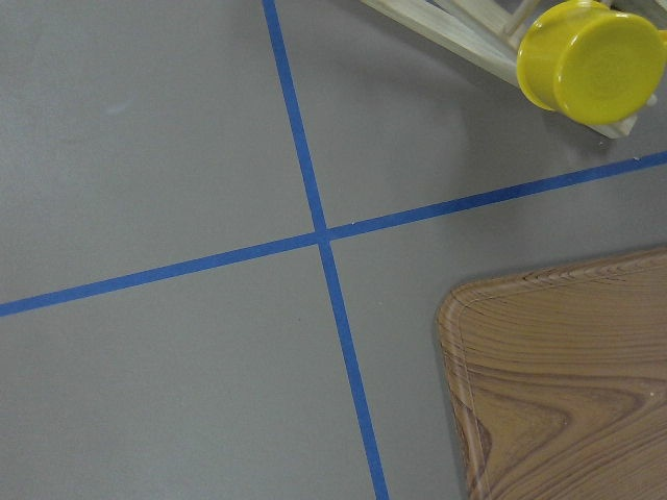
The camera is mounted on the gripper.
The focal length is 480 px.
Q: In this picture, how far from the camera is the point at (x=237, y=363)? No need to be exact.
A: 391 mm.
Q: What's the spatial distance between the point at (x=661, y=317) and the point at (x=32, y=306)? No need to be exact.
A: 501 mm.
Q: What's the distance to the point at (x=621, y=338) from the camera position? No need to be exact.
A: 374 mm.
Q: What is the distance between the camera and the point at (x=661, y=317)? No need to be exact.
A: 375 mm.
